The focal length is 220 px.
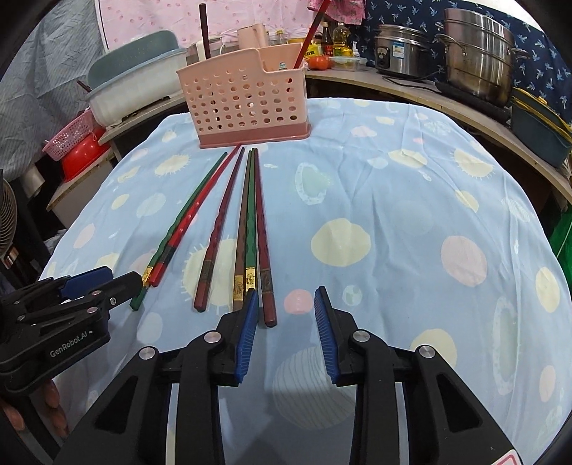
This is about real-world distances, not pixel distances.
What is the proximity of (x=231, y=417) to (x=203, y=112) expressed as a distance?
367mm

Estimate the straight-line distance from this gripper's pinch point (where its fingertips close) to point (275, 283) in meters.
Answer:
0.025

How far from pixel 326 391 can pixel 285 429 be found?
0.031m

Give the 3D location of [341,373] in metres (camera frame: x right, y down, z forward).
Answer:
(0.017, 0.041, 0.059)

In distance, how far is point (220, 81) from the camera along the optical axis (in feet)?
0.787

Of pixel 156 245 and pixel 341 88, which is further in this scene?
pixel 341 88

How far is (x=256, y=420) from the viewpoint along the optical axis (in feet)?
0.293

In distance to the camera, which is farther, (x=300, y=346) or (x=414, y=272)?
(x=414, y=272)

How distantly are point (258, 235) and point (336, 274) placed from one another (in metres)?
0.071

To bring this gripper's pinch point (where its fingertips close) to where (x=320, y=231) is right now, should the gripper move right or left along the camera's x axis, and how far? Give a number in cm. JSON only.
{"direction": "right", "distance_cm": 2.5}

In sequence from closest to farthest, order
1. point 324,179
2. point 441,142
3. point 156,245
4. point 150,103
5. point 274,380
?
point 274,380
point 156,245
point 324,179
point 441,142
point 150,103

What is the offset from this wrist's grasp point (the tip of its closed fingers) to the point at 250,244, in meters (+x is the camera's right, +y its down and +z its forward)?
(-0.030, -0.033, 0.043)

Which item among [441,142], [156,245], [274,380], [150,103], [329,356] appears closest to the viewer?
[329,356]

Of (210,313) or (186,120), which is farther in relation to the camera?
(186,120)

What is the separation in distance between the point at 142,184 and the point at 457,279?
1.310 feet

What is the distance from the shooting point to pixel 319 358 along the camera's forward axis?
0.365 ft

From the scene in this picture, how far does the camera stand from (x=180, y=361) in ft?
0.205

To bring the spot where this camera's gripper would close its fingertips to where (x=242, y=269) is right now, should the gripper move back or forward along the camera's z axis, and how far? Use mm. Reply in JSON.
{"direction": "forward", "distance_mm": 27}

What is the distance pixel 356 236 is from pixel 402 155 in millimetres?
154

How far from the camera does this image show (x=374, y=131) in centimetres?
29.5

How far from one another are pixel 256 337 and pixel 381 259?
0.102 m

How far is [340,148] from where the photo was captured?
0.862 feet

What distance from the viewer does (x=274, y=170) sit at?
247 mm

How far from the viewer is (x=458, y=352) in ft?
0.307

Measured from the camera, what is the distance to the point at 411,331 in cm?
11.2

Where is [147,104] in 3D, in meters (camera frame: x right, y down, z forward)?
(-0.508, -0.491, 0.570)

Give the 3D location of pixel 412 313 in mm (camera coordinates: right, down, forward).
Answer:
(79, 46, 120)
